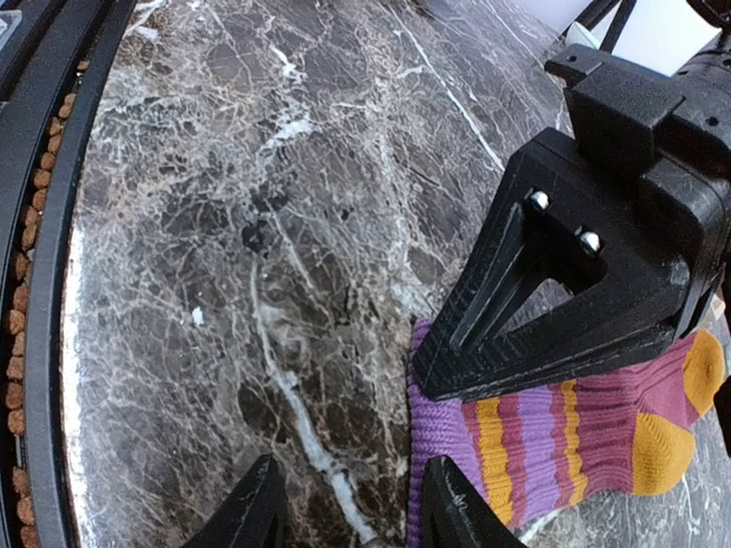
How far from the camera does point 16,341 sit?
80 mm

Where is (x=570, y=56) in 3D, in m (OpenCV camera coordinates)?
(0.061, -0.061, 0.087)

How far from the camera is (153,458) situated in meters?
0.09

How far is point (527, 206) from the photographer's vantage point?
0.10 meters

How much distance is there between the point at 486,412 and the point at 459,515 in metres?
0.07

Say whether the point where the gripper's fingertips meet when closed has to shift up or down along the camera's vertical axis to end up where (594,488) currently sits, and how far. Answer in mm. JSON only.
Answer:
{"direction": "down", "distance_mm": 45}

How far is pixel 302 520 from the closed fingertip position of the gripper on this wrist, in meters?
0.02

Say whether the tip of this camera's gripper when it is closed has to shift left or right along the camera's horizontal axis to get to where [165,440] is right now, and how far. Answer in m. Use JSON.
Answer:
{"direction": "left", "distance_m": 0.050}

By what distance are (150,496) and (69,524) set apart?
0.082 ft

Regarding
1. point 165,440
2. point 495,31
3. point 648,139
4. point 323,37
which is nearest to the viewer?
point 648,139

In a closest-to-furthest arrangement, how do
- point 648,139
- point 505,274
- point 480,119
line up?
point 648,139 → point 505,274 → point 480,119

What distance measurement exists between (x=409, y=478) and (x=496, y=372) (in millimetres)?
47

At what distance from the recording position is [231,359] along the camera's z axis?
0.11 metres

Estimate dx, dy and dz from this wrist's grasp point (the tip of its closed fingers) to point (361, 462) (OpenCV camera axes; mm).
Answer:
(2, 5, 16)

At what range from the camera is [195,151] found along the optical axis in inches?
5.15

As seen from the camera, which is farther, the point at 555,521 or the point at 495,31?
the point at 495,31

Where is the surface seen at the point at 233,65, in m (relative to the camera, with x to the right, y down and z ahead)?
(-0.056, -0.097, 0.158)

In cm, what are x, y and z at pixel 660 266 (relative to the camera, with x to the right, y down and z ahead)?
(6.9, -0.2, 7.0)

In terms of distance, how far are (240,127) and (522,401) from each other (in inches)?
6.05

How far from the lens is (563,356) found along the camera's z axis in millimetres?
88

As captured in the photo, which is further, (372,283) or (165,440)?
(372,283)

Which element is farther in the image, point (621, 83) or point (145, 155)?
point (145, 155)

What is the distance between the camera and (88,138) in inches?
4.44

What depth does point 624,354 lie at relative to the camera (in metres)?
0.10

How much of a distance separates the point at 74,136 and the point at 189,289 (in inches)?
2.96

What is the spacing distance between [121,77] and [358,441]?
167mm

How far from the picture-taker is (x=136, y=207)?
11.2 cm
